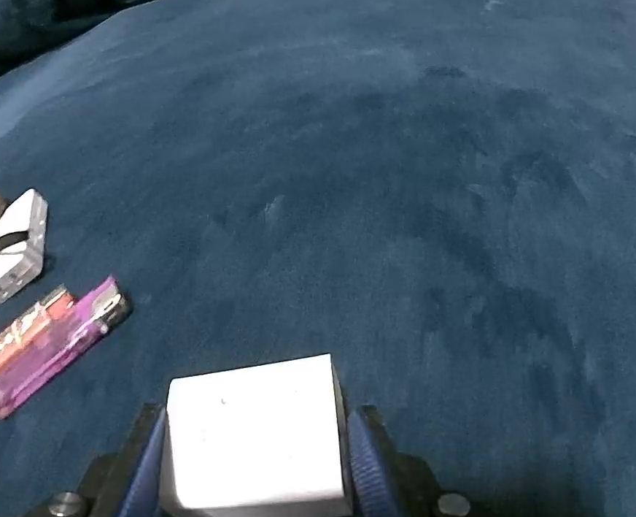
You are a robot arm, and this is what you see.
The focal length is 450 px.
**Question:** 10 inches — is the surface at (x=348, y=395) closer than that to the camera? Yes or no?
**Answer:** Yes

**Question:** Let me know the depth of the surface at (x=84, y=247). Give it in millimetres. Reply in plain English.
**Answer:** Seen from the camera, the surface at (x=84, y=247) lies at a depth of 199 millimetres.

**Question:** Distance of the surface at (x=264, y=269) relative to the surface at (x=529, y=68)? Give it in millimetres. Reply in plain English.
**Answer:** The real-world distance between the surface at (x=529, y=68) and the surface at (x=264, y=269) is approximately 198 millimetres.

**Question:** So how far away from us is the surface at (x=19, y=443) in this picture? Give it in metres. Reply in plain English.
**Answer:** The depth of the surface at (x=19, y=443) is 0.13 metres.

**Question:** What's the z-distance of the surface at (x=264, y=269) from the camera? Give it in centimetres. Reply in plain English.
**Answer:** Measured from the camera, the surface at (x=264, y=269) is 16 centimetres away.

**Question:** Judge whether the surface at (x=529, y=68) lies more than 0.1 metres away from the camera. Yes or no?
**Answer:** Yes

